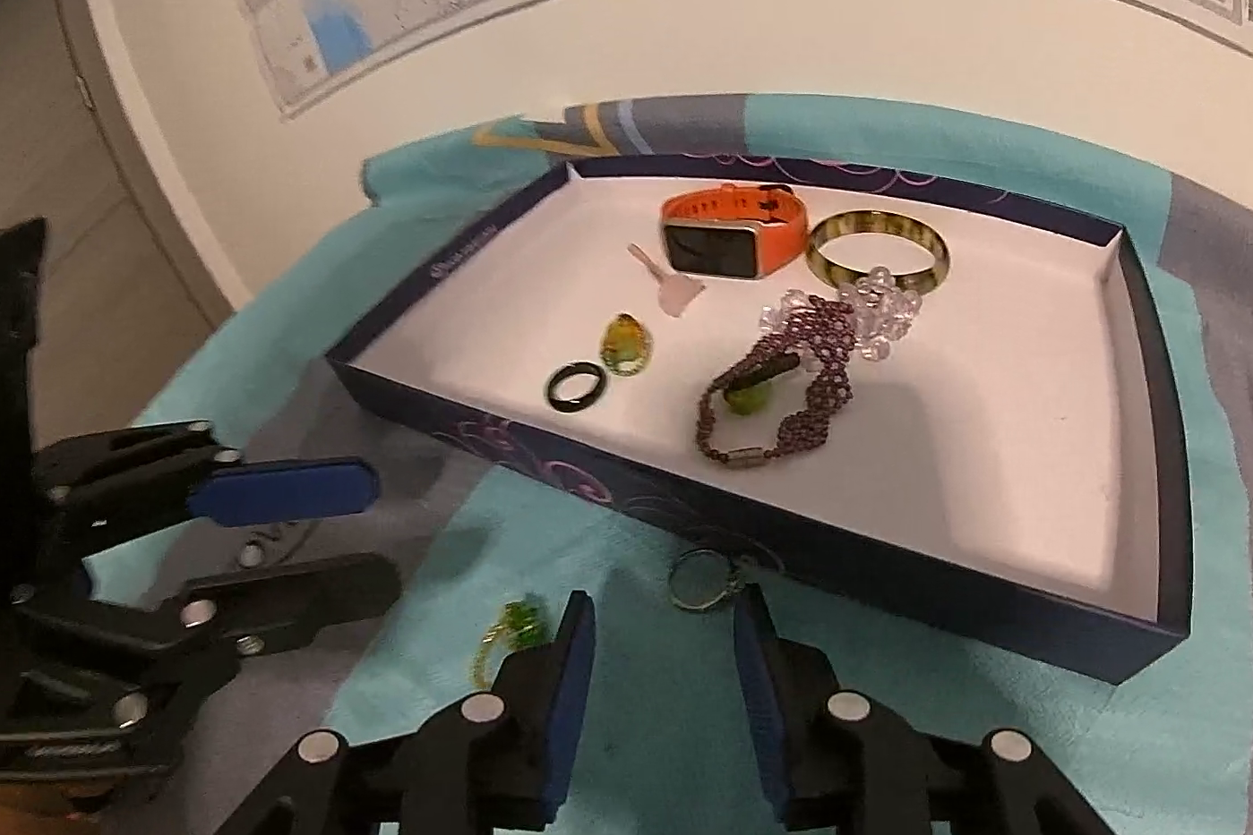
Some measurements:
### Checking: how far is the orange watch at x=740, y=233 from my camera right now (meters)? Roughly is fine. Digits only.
0.20

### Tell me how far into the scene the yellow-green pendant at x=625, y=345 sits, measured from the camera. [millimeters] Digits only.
192

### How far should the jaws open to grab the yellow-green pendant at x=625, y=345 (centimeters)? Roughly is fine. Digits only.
2

